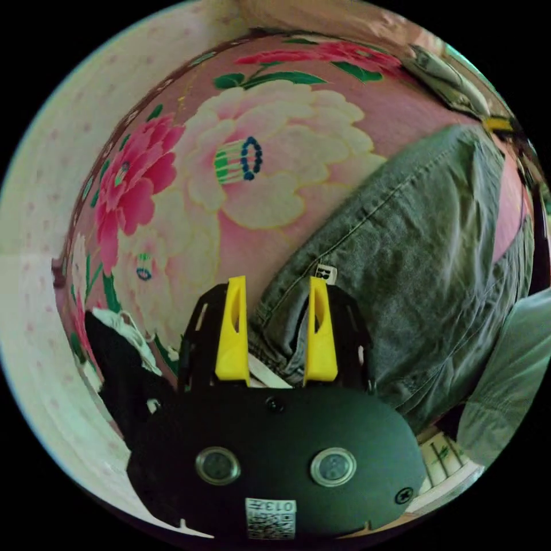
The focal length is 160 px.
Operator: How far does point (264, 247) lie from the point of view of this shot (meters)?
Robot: Close to 0.305 m.
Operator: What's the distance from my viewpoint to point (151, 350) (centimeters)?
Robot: Point (151, 350) sits about 39.2 cm away.
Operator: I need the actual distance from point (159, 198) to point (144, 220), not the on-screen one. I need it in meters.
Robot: My estimate is 0.087 m.
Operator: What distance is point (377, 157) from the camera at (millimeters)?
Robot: Around 245 mm.
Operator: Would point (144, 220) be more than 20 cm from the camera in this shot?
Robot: yes
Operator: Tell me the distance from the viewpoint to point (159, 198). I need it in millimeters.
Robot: I'd say 364 mm.
